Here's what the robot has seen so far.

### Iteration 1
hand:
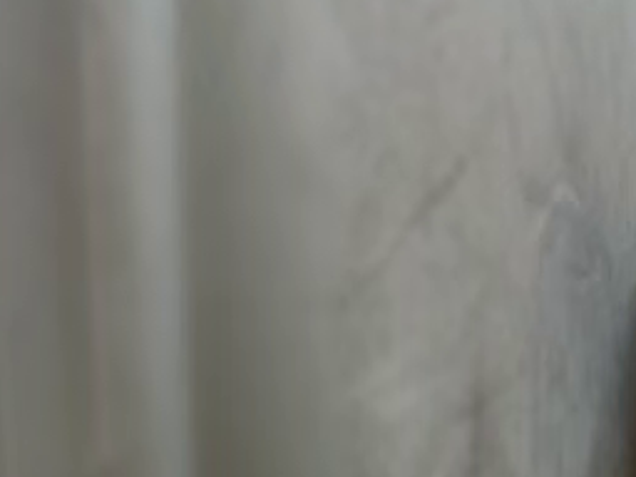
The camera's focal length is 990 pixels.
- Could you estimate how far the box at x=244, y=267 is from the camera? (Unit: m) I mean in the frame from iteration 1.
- The camera is 0.050 m from the box at x=244, y=267.

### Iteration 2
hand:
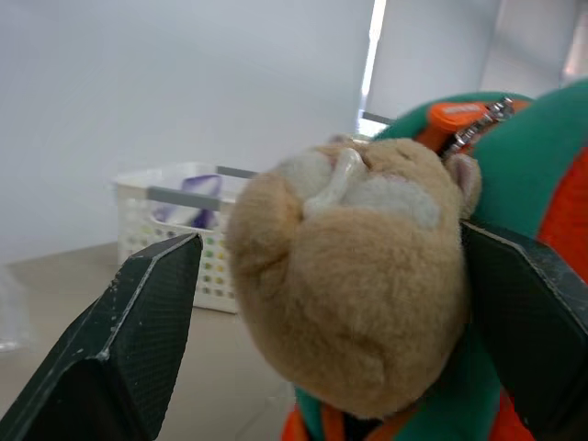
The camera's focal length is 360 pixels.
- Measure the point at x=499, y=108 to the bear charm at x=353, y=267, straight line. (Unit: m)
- I'd say 0.087 m.

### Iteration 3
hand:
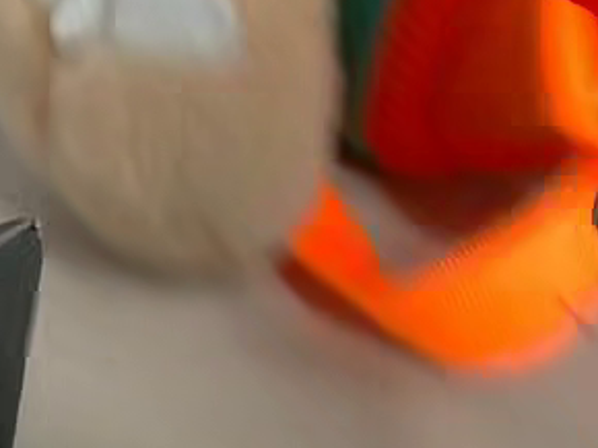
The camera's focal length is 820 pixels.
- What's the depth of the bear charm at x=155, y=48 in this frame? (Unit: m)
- About 0.136 m.
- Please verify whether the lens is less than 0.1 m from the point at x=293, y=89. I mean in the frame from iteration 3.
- no
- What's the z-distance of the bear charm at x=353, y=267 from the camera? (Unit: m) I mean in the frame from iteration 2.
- I'd say 0.076 m.
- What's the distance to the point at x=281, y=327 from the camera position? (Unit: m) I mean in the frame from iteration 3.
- Maybe 0.161 m.
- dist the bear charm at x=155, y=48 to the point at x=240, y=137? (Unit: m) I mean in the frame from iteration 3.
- I'd say 0.021 m.
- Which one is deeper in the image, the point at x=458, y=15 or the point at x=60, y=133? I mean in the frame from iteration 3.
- The point at x=458, y=15 is further.
